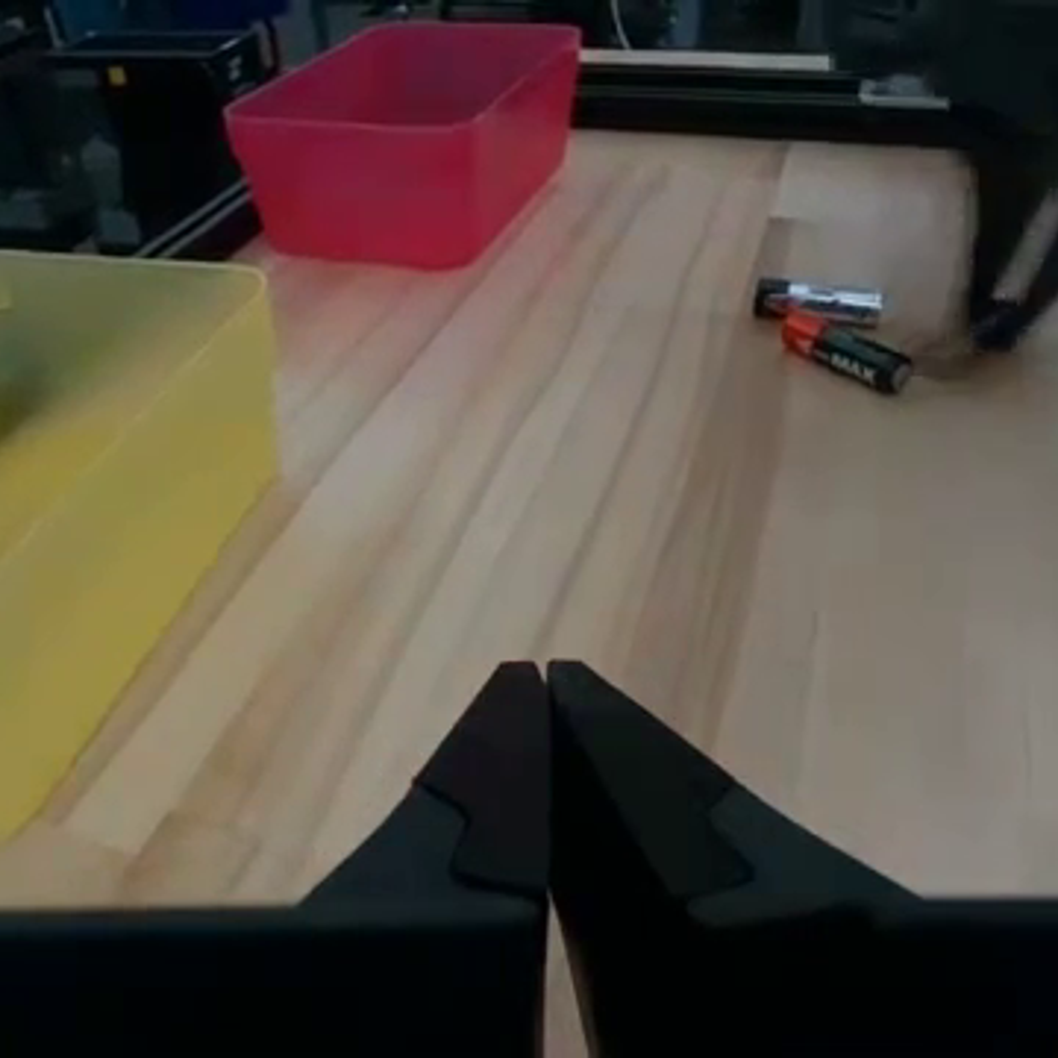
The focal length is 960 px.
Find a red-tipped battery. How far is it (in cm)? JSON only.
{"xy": [836, 348], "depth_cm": 35.1}
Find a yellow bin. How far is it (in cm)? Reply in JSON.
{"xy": [24, 415], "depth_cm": 35.0}
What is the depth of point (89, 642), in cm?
23.4
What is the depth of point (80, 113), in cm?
233.3
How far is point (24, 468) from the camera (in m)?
0.339
